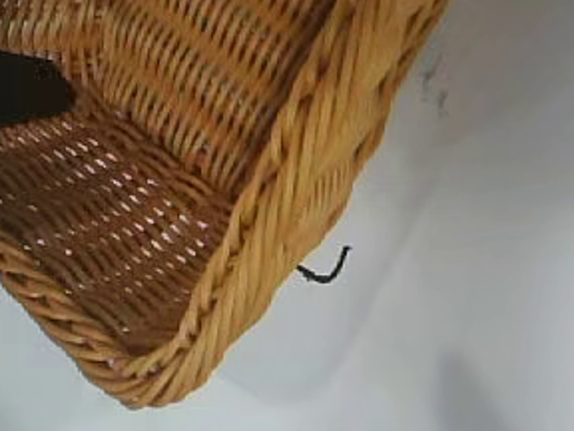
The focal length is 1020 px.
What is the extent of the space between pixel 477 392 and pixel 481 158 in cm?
7.5

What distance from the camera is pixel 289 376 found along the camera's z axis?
0.38m

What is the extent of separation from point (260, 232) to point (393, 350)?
9.7 centimetres

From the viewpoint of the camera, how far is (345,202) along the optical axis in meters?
0.35

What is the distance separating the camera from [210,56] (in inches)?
14.61

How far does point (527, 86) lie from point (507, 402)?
100 mm

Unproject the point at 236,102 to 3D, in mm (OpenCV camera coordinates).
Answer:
(-18, -40, 365)

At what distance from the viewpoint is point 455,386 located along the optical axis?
0.34 meters

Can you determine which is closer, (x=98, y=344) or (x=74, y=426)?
(x=98, y=344)

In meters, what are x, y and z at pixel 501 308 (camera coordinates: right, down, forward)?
(0.068, 0.029, 0.325)

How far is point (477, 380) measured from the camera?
1.097ft

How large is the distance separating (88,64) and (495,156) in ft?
0.57

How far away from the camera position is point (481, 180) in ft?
1.05

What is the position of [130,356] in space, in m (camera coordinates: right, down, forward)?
(-0.043, 0.038, 0.293)

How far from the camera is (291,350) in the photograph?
37.9cm

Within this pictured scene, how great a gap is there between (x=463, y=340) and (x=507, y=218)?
4.4 cm

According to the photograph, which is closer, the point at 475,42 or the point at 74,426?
the point at 475,42

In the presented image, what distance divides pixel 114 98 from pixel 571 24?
18.5 centimetres

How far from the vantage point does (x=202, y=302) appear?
0.28 metres

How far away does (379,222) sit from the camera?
346mm
